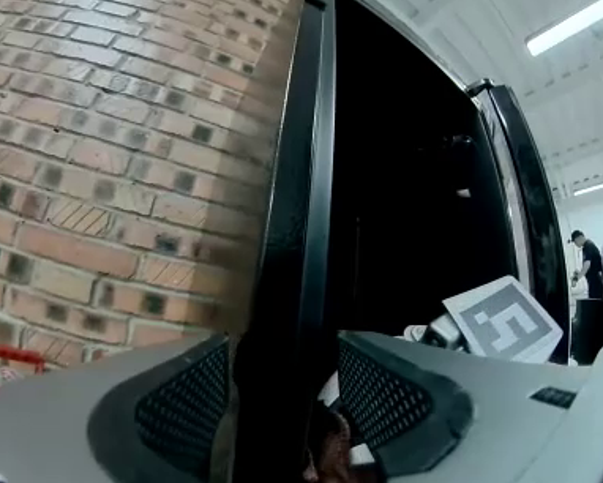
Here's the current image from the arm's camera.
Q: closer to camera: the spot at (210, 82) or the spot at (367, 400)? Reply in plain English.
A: Going with the spot at (367, 400).
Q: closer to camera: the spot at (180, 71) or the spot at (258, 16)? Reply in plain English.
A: Going with the spot at (180, 71).
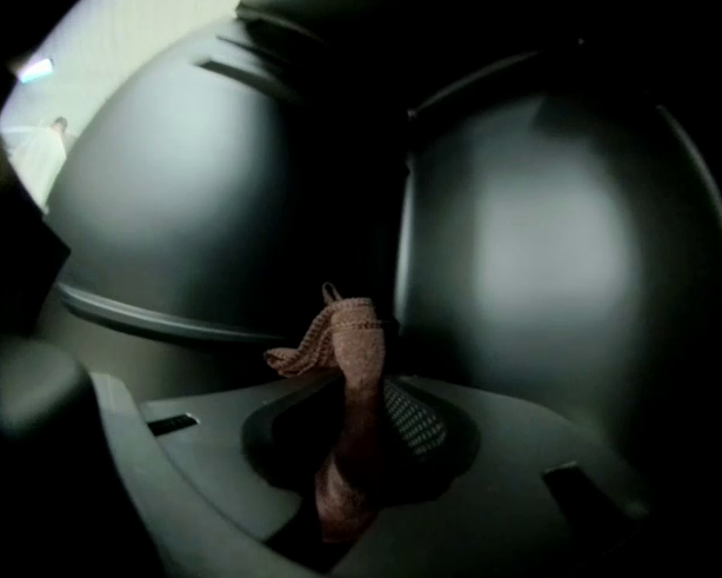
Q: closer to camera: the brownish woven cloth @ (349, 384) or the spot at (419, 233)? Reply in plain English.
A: Going with the brownish woven cloth @ (349, 384).
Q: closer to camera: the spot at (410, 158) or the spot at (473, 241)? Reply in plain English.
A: Going with the spot at (473, 241).
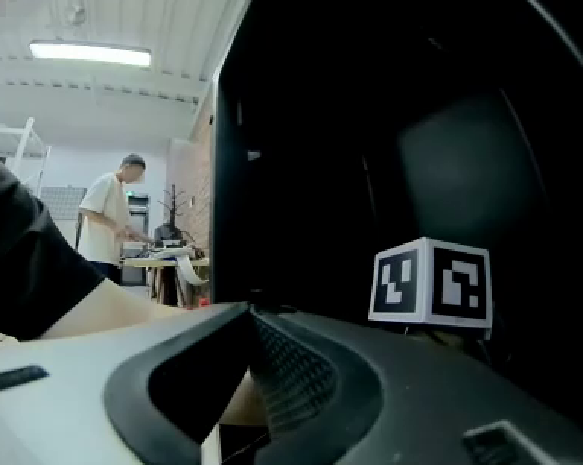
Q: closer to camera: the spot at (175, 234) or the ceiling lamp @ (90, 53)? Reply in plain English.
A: Going with the ceiling lamp @ (90, 53).
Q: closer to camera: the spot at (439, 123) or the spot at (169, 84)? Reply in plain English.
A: Going with the spot at (439, 123).
